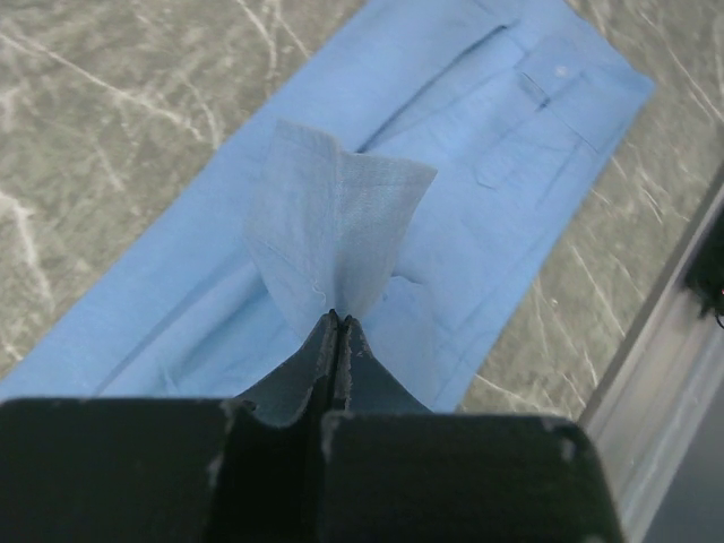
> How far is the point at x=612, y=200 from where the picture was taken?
I'd estimate 41.1 cm.
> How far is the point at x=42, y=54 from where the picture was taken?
I'd estimate 33.1 cm.
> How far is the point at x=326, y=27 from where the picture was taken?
I'd estimate 38.1 cm.
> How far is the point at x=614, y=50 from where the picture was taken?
I'd estimate 43.7 cm.
